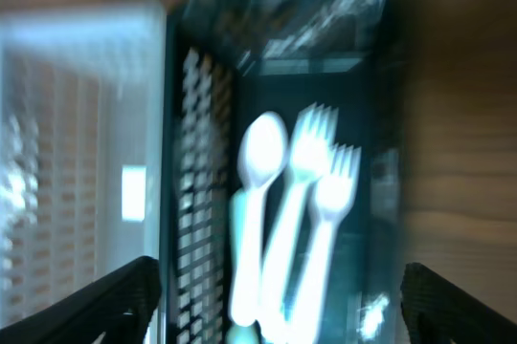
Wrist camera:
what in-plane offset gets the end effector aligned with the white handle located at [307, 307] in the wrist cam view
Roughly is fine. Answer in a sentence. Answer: Translate 1 inch to the right and 5 inches down.
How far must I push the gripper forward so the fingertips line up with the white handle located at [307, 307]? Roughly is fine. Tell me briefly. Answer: 4 inches forward.
